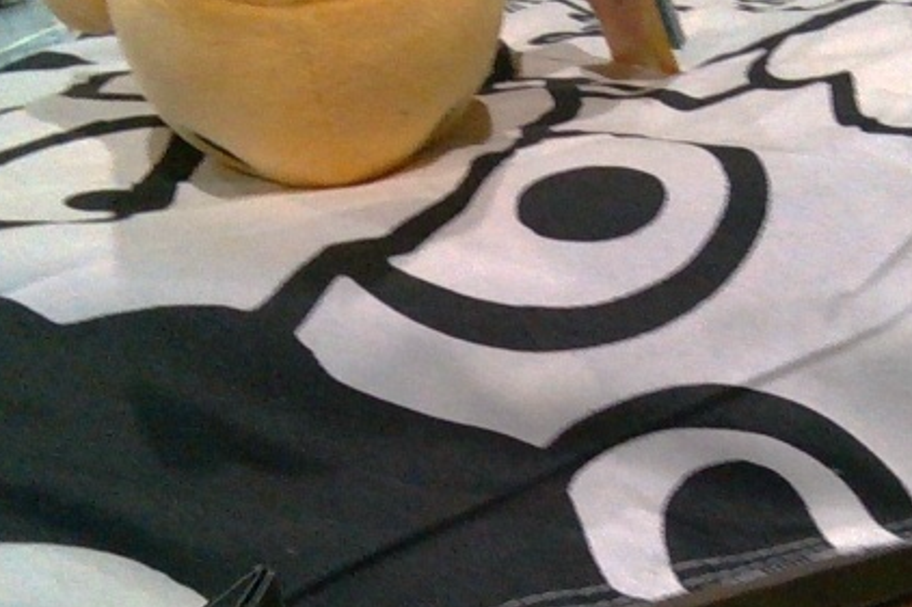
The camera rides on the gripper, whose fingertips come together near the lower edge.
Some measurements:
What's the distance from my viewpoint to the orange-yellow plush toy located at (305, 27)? I'd estimate 19.1 centimetres.
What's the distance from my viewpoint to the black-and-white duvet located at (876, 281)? I'd estimate 18.1 centimetres.
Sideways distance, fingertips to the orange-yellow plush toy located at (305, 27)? Just about 6.5 centimetres to the left.
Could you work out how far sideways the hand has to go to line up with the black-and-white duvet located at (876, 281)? Estimate: 5.9 centimetres to the right.
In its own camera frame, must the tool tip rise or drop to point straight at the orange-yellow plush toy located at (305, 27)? Needs to go up.
